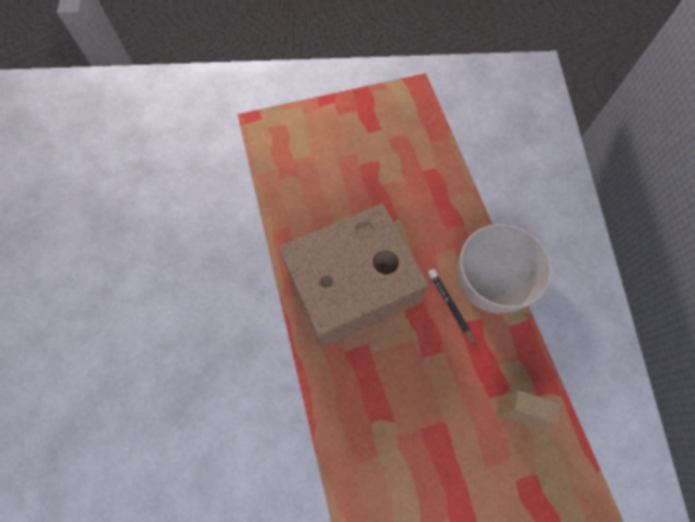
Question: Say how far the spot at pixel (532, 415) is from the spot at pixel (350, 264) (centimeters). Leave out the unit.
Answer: 25.1

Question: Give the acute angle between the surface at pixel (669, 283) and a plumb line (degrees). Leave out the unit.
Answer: 0

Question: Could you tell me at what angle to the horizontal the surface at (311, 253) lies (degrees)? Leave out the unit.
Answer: 0

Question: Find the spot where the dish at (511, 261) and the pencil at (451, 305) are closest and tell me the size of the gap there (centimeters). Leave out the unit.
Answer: 1.6

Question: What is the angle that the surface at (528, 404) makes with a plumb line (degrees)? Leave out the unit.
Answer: 89

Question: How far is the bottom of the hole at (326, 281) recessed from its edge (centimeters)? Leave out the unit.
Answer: 0.7

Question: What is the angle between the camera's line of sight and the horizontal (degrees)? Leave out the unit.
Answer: 67

